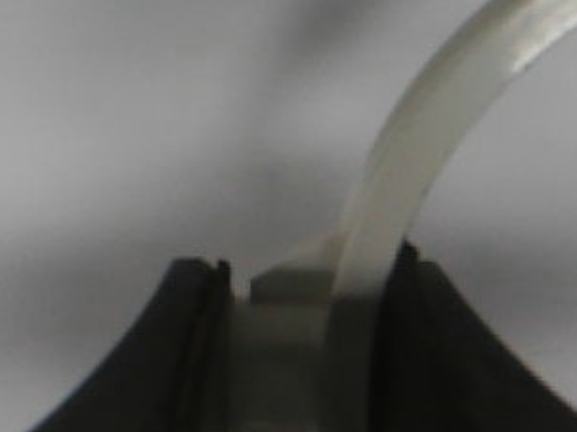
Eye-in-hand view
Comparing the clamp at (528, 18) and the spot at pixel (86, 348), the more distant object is the spot at pixel (86, 348).
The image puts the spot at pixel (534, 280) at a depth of 21.2 centimetres.
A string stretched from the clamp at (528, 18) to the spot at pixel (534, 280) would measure 11.5 centimetres.
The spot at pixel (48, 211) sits 19.5 centimetres from the camera.
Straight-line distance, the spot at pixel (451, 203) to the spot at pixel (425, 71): 9.3 centimetres.
